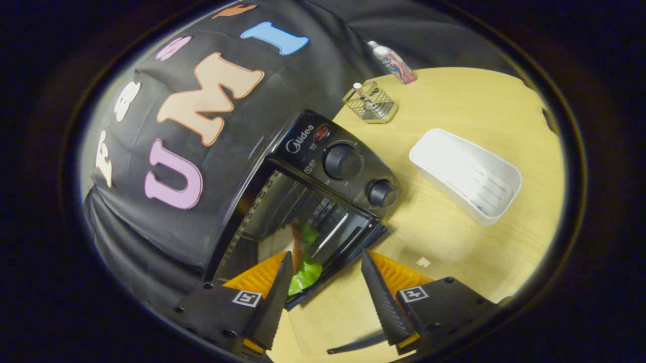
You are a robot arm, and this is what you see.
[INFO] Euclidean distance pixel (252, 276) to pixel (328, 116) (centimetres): 69.3
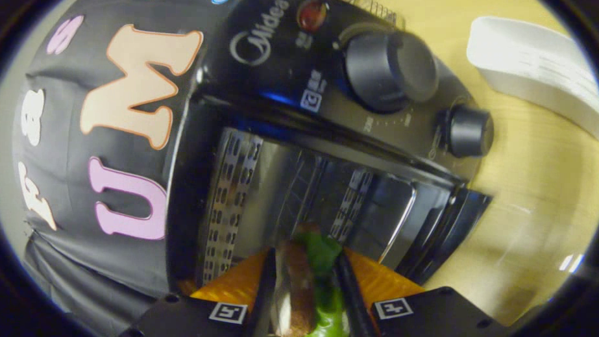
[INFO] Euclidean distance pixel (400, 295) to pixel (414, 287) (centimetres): 1.0
